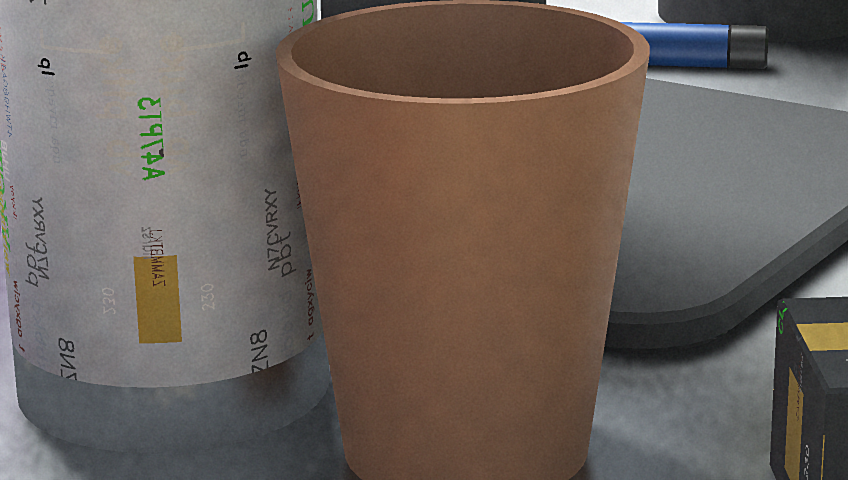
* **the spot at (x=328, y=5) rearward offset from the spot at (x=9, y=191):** 13.0 centimeters.
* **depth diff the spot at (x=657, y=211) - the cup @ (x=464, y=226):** 15.4 centimeters.
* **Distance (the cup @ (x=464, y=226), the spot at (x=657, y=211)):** 16.2 centimeters.
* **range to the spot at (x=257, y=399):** 44.5 centimeters.
